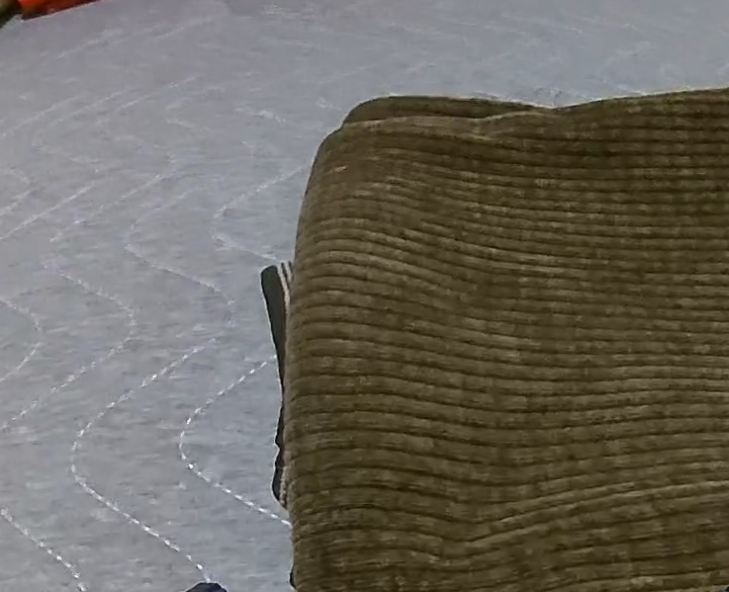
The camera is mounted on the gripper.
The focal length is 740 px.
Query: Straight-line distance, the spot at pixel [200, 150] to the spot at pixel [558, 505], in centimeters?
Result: 41.1
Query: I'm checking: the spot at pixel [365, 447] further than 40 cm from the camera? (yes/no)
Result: No.
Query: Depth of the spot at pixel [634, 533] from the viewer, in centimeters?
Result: 19.2
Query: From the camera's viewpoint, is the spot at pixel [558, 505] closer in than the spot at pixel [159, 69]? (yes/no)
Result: Yes.
